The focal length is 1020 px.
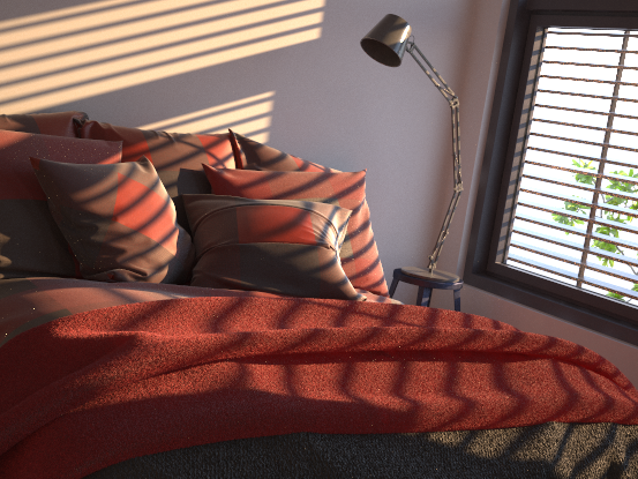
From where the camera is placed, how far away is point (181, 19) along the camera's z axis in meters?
4.37

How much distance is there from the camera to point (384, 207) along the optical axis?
509 cm

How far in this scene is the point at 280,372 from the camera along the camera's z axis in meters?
2.55

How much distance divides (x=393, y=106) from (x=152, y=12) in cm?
131

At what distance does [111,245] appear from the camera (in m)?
3.43

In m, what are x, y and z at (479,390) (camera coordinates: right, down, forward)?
(0.44, 0.42, 2.79)

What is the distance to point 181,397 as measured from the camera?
2.33 meters

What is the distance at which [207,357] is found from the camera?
2.42 metres

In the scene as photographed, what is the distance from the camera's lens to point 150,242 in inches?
138

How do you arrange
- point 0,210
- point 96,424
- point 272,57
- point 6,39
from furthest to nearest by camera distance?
1. point 272,57
2. point 6,39
3. point 0,210
4. point 96,424

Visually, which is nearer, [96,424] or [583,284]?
[96,424]

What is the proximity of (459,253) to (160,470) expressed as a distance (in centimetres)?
321

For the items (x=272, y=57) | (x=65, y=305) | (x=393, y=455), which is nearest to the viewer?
(x=393, y=455)

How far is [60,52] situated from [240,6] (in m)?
0.82

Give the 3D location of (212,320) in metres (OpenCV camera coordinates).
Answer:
(-0.29, 0.22, 2.79)

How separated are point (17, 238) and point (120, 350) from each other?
1126 millimetres

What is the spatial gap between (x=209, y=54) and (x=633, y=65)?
73.3 inches

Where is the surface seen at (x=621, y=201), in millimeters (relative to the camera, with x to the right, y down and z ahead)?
(1343, -169, 4496)

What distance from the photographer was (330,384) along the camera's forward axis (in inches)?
101

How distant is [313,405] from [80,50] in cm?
231

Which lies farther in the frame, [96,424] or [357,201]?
[357,201]

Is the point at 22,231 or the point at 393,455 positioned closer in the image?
the point at 393,455

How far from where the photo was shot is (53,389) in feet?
7.47
